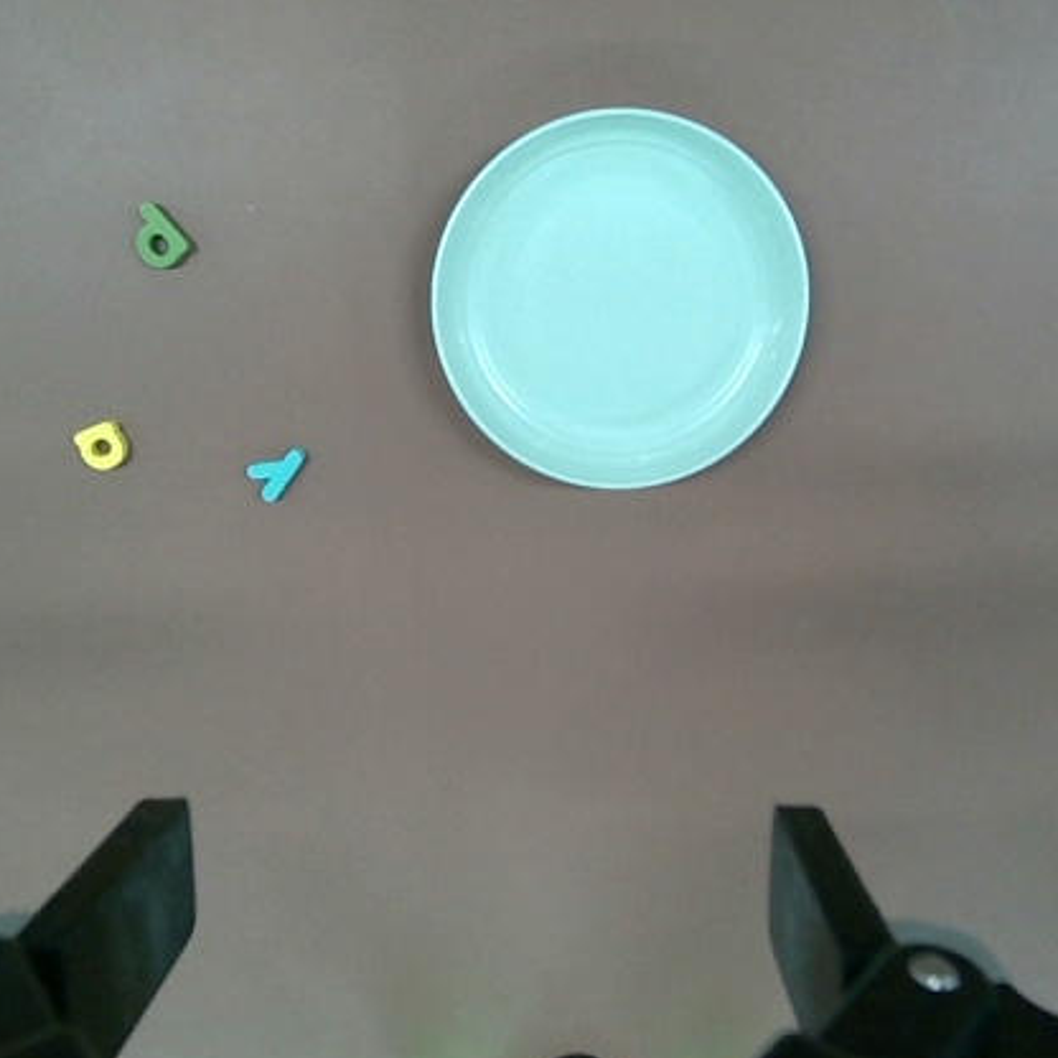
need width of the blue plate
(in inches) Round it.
8in.
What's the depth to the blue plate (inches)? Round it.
21in.
